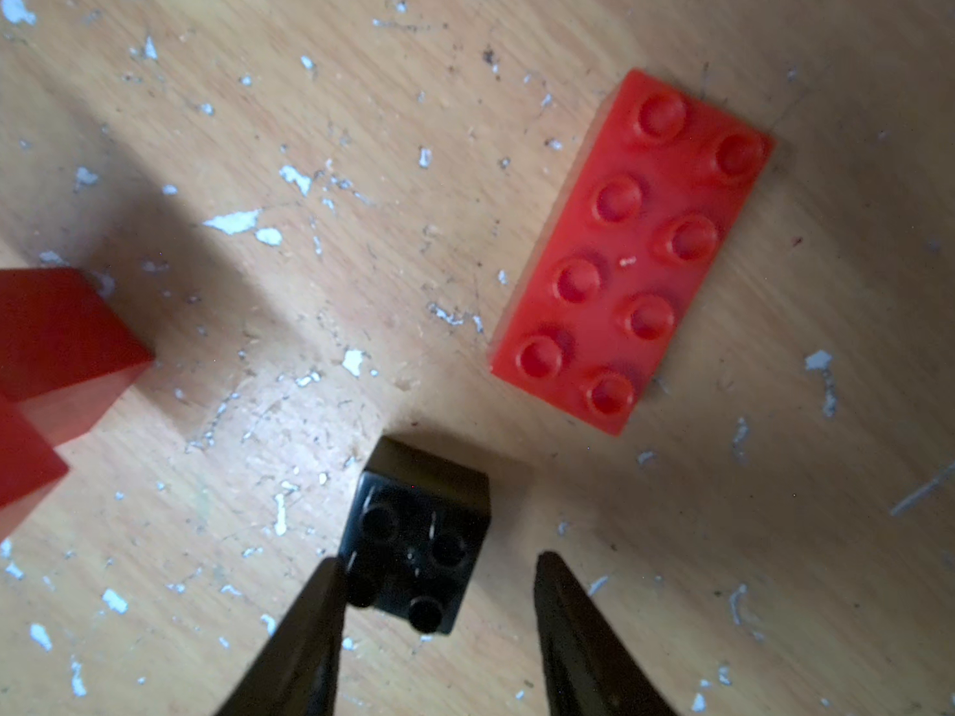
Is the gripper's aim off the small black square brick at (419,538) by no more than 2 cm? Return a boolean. true
